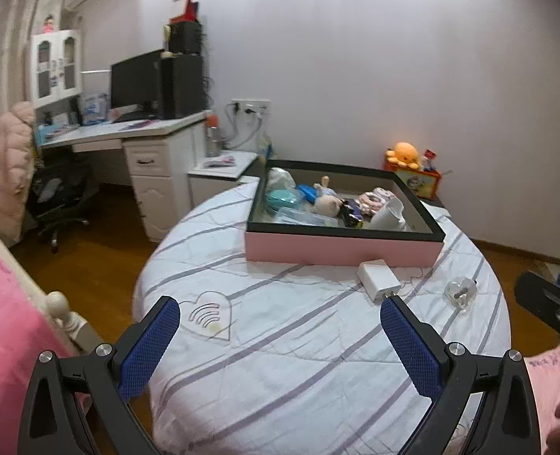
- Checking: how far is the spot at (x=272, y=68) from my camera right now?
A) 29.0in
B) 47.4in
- B
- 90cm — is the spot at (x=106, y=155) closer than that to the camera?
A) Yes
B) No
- B
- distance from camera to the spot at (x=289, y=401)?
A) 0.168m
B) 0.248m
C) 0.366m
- A
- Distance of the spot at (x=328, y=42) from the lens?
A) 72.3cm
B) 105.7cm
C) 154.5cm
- B
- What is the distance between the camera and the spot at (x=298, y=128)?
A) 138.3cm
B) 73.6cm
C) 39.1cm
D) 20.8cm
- A
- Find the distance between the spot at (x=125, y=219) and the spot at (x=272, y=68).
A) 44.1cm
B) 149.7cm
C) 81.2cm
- B
